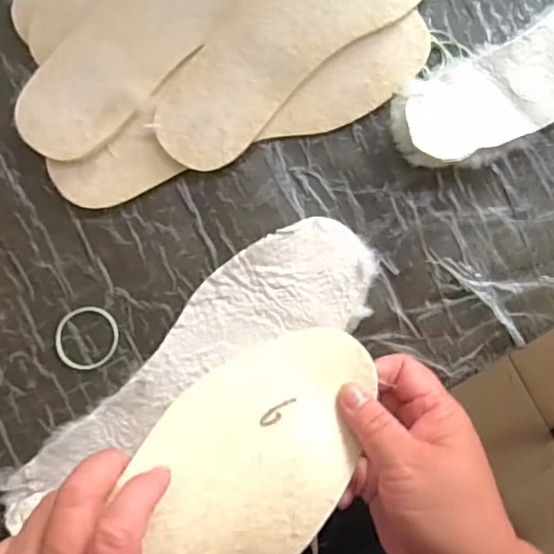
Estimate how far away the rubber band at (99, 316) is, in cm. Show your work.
Opposite edges: (54, 339), (120, 339)
Real span: about 4.6 cm
Apparent span = 120 - 54 = 66 px
Focal length: about 580 px
Distance from the camera = focal length * real span / apparent span = 580 * 4.6 / 66 = 40.4 cm
